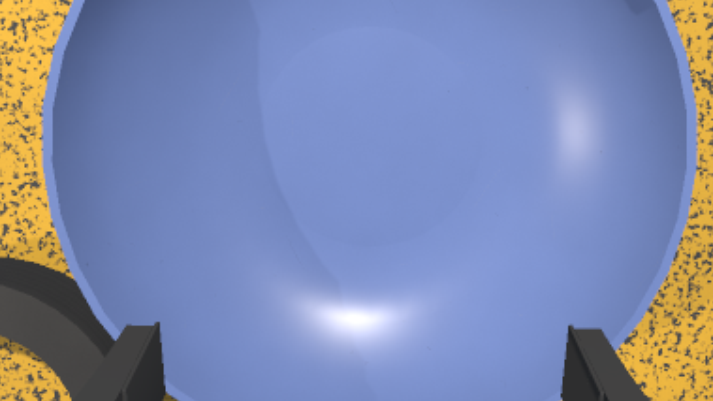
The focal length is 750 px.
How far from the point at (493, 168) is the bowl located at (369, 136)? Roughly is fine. About 5 cm, straight-line.
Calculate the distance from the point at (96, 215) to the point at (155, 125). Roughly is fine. ~4 cm
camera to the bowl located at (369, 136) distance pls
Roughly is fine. It's roughly 26 cm from the lens.
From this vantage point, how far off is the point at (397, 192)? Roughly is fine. I'd estimate 27 cm.
